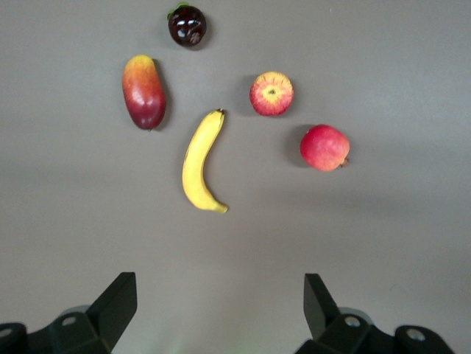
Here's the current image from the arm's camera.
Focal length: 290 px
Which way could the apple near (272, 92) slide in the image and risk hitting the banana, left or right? Left
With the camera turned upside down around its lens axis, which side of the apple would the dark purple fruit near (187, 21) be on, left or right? Right
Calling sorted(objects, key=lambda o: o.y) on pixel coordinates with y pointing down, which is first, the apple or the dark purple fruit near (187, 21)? The dark purple fruit
